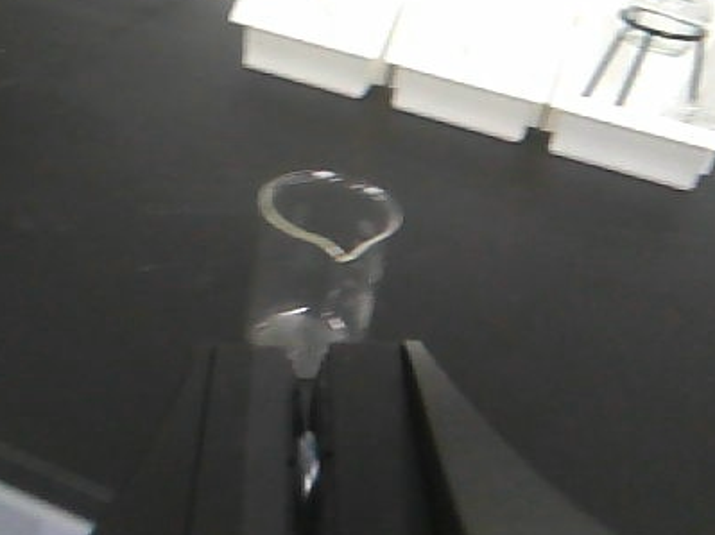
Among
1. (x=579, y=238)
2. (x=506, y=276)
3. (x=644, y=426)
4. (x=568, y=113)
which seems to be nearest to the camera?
(x=644, y=426)

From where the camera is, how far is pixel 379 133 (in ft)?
2.684

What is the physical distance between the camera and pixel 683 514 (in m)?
0.490

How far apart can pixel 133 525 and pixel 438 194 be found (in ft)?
2.174

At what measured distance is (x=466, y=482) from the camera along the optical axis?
8.9 cm

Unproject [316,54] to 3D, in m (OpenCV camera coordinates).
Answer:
(-0.040, -0.210, 0.854)

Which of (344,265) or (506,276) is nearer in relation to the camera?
(344,265)

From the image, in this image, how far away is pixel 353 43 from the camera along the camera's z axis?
0.826 meters

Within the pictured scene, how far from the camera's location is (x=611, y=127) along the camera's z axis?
0.809m

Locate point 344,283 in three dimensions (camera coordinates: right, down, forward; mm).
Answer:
(-7, 9, 488)

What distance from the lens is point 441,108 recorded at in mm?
854

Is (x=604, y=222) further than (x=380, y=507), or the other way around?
(x=604, y=222)

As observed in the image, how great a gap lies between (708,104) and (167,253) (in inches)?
20.96

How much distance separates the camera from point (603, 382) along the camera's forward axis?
1.871 feet

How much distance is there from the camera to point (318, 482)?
95 mm

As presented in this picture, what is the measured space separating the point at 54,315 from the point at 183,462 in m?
0.455

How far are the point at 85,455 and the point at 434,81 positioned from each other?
1.713 ft

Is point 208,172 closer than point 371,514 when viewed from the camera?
No

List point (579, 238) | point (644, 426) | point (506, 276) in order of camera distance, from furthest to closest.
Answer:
1. point (579, 238)
2. point (506, 276)
3. point (644, 426)

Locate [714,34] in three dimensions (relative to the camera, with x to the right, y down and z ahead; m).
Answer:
(0.362, -0.238, 0.906)

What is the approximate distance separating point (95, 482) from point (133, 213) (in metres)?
0.246

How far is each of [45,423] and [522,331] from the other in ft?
0.999

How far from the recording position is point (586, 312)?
0.631 m
